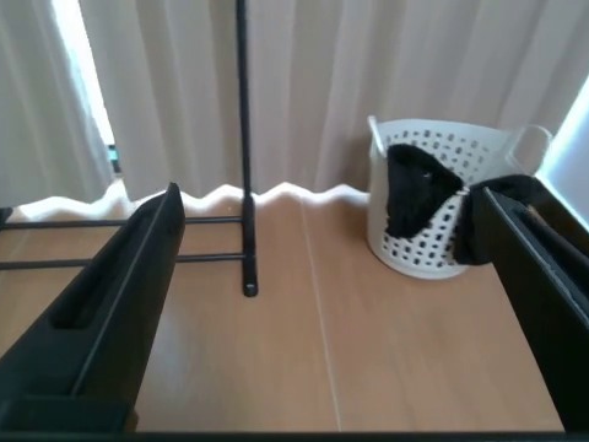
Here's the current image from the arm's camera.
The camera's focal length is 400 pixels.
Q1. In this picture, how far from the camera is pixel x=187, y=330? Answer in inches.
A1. 37.6 inches.

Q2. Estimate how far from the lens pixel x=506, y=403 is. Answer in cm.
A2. 85.4 centimetres.

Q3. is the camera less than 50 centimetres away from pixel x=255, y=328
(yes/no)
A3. No.

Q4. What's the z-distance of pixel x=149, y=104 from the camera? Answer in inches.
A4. 44.5 inches.

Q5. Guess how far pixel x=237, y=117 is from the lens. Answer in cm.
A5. 117.9 centimetres.

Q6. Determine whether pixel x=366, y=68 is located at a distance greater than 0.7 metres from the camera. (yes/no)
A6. Yes.

